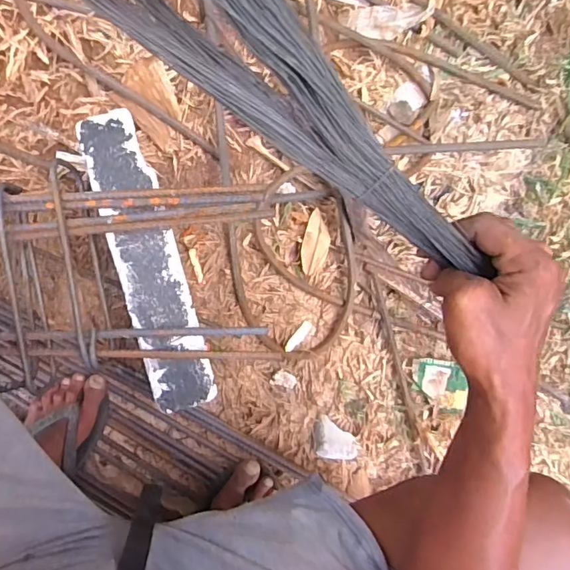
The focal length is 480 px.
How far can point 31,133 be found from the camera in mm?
697

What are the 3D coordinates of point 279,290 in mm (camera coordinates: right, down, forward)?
(-13, 9, 787)

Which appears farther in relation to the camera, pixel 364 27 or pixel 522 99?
pixel 522 99

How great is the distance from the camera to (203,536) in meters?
0.496

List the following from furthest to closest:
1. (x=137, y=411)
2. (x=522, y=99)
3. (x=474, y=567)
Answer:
1. (x=522, y=99)
2. (x=137, y=411)
3. (x=474, y=567)

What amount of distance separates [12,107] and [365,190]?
24.34 inches

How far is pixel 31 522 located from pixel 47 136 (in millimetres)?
548

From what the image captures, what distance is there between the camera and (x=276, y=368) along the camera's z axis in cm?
78.6

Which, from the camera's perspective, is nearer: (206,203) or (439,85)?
(206,203)

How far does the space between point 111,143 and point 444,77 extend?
62.9 centimetres

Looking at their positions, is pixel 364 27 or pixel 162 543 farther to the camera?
pixel 364 27

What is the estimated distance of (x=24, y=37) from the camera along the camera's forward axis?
2.145 ft

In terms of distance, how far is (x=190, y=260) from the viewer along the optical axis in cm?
76.8

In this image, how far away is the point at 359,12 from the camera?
83.5 cm

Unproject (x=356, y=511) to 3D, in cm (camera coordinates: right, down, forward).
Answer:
(6.6, 21.7, 47.3)

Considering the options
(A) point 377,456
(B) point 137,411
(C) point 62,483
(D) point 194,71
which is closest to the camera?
(D) point 194,71

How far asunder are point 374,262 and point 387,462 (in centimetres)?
34.2

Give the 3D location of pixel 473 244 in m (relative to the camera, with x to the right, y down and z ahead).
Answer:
(0.133, -0.029, 0.368)

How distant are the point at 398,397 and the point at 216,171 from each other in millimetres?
491

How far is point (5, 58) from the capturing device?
65.8 centimetres

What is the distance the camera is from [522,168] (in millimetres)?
909

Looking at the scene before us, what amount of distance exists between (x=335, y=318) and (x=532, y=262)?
475mm

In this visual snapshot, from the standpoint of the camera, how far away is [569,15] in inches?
36.97
